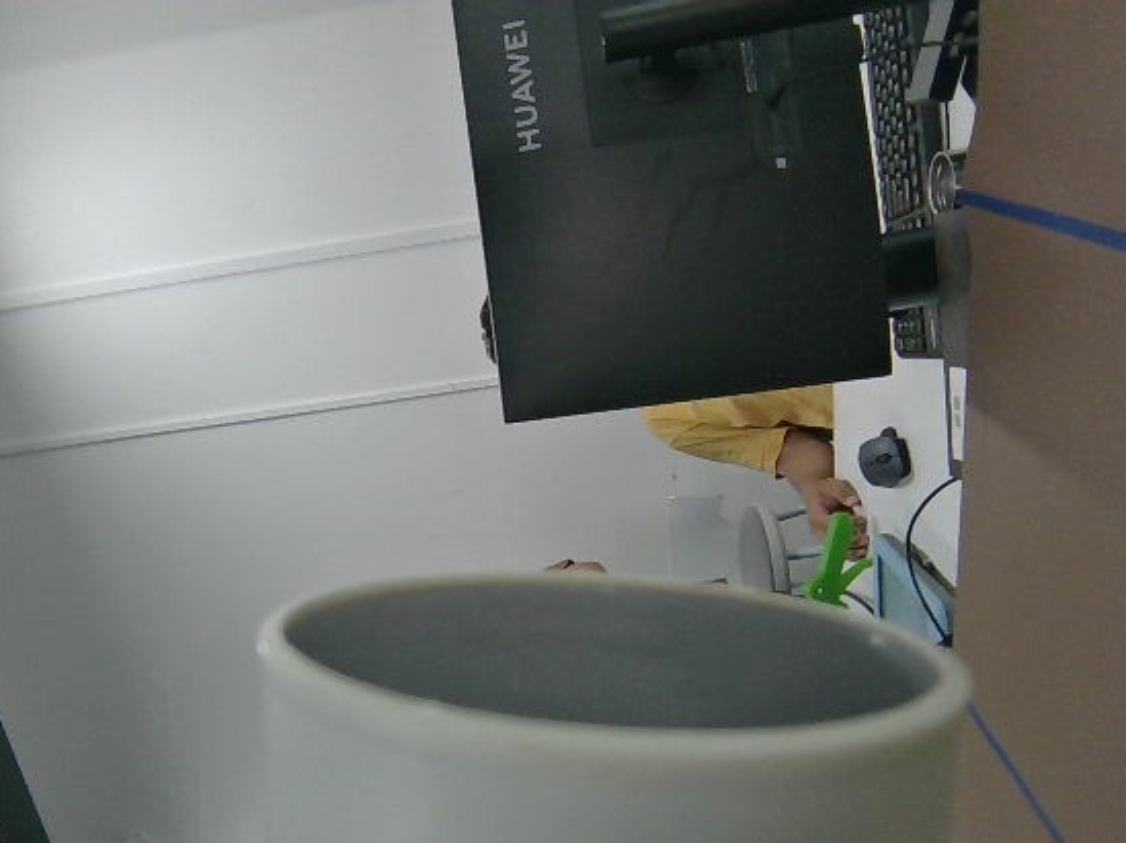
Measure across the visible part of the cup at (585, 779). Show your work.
Real size ≈ 8.4 cm
Edges: (263, 779), (952, 779)
Size in the image = 952 − 263 = 689 px
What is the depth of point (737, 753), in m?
0.093
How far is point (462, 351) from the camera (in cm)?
269.7
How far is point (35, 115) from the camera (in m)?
2.509
